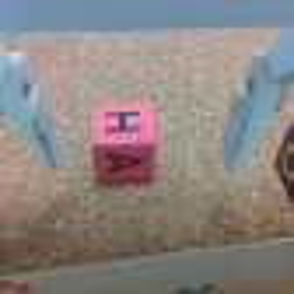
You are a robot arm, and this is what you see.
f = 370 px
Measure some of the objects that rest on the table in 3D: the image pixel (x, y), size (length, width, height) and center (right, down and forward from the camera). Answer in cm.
pink letter cube: [124, 138], [7.5, 3.7, 3.8], [-1.7, -1.7, 23.9] cm

